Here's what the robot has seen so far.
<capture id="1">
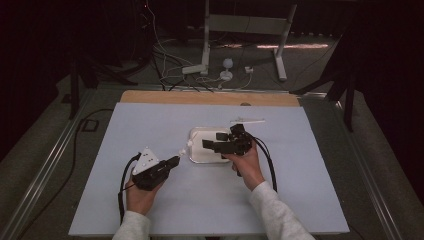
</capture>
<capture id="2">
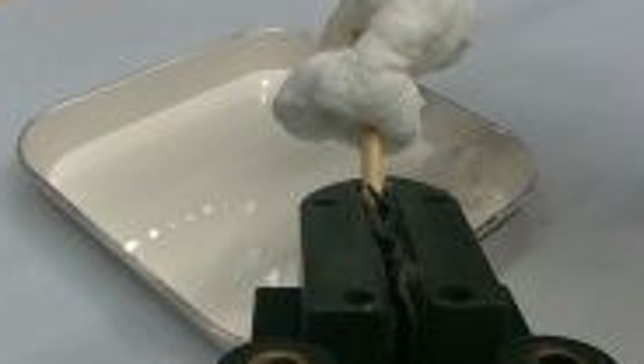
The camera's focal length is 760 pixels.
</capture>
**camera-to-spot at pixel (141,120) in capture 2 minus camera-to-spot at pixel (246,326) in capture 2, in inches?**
3.2 in

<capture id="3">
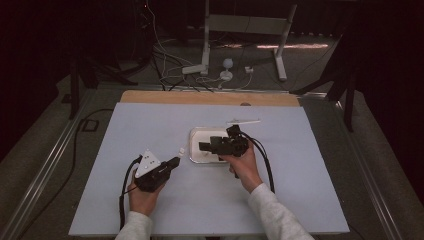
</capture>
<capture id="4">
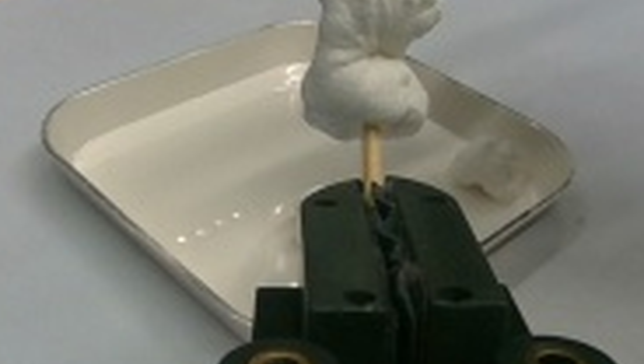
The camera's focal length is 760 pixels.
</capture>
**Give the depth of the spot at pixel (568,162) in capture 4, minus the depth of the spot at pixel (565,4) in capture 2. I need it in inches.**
-6.7 in

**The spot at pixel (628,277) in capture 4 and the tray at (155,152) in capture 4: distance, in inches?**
6.9 in

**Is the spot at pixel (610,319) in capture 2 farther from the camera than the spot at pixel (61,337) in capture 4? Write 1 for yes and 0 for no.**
1

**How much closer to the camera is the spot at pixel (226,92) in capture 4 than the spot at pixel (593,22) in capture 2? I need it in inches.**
4.1 in

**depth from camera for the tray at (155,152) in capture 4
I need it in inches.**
11.3 in

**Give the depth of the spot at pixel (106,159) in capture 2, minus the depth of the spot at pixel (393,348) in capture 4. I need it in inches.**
8.5 in

